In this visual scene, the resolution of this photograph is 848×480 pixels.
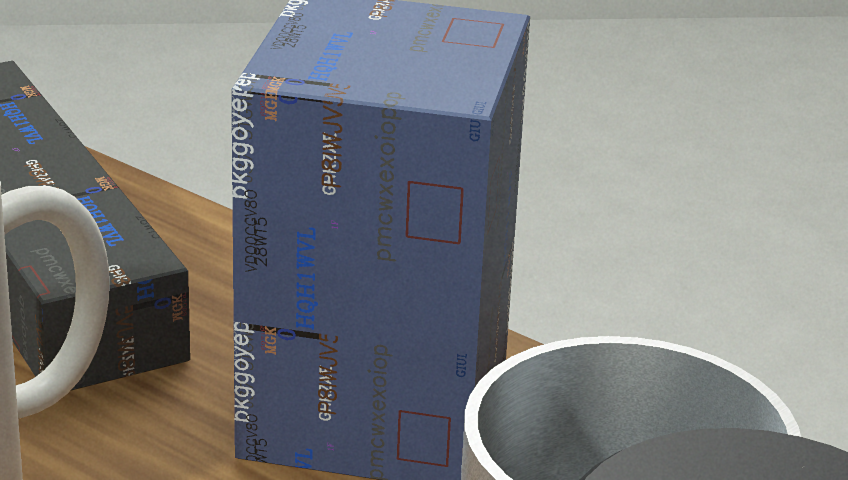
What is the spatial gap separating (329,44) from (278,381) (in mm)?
102

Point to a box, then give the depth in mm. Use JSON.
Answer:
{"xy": [373, 231], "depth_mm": 567}

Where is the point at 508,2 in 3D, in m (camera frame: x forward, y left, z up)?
(2.994, -0.127, 0.356)

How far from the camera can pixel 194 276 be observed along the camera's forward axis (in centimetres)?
71.0

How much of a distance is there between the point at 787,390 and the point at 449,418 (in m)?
1.625

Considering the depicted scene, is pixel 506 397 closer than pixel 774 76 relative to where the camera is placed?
Yes

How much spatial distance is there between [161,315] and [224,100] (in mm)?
2104

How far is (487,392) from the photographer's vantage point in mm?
481

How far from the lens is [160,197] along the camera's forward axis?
0.759 meters

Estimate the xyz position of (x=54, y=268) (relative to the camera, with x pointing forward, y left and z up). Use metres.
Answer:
(0.641, 0.118, -0.009)

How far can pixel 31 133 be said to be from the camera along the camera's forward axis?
72.2cm

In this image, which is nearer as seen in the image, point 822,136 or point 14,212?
point 14,212

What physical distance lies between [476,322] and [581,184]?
1.997 meters

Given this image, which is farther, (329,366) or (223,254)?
(223,254)

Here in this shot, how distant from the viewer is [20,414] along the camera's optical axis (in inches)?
23.23

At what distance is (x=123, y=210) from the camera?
2.216 feet

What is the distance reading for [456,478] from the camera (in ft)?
1.979

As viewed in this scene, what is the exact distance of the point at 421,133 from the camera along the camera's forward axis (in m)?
0.549
